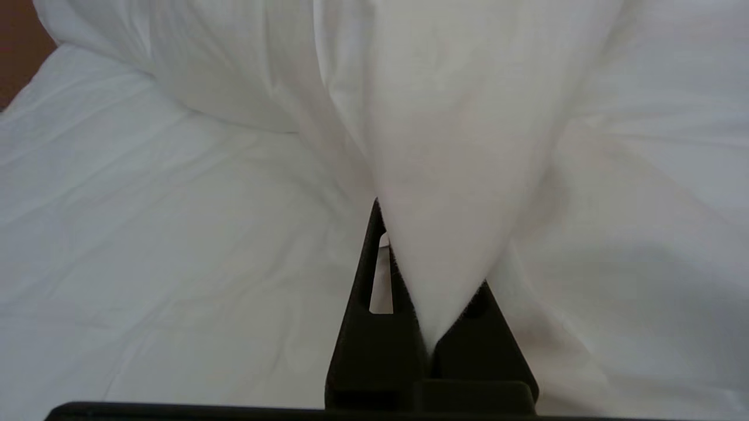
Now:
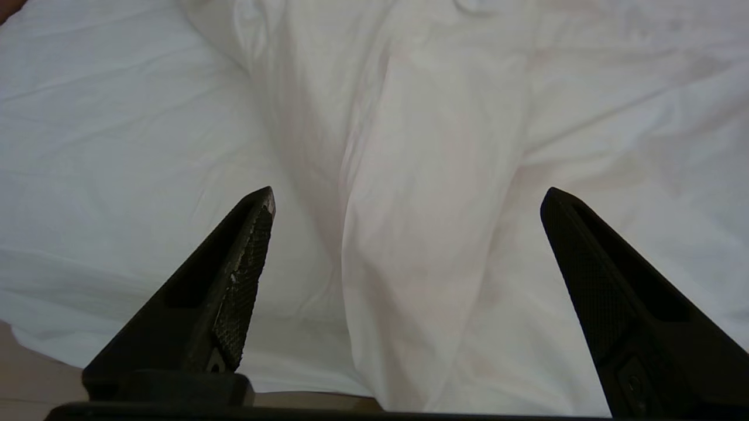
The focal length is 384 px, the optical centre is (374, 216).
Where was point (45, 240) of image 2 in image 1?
out of view
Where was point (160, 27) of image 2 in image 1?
[86, 134]
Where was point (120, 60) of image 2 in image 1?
[35, 192]
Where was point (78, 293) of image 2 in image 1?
out of view
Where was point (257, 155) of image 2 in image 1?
[187, 292]
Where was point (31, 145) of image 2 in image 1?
out of view
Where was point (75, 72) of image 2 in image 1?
out of view
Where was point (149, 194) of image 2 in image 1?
[38, 396]
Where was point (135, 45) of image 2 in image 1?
[54, 166]
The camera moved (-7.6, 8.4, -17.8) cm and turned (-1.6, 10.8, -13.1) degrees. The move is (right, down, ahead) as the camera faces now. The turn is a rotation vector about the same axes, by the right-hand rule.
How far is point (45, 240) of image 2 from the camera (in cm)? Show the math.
In image 1: out of view, so can't triangulate
Depth ≈ 38.3 cm
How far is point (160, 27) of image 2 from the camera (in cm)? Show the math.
In image 1: (86, 134)
Lens distortion: small
With the camera's turn undone = (86, 134) rotated by (1.6, -10.8, 13.1) degrees = (-16, 22)
Shift in x = -16 - 160 = -176 px
Pixels from centre = -16 - 374 = -390 px
Depth = (focal length × move right - pixels from centre × move ahead) / shift = (384 × (-7.6) - (-390) × (-17.8)) / (-176) = (-2918.4 - 6942) / (-176) = -9860.4 / (-176) = 56.0 cm
